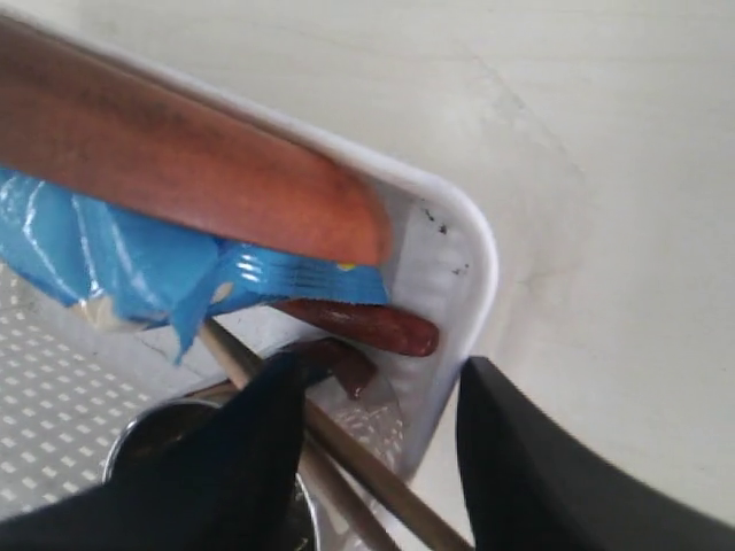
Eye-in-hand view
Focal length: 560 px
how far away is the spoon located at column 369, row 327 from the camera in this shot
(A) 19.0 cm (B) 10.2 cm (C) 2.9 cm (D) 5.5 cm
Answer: (A)
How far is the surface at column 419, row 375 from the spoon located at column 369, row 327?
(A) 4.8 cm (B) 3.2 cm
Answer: (B)
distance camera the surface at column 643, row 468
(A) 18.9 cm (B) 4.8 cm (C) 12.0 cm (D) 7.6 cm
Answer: (A)
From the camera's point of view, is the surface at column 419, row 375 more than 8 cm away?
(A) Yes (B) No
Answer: (A)
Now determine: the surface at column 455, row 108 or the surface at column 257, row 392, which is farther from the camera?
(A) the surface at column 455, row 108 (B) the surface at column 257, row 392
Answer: (A)
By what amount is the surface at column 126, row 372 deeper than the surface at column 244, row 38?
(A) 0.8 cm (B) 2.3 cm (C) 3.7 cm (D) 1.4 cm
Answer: (C)
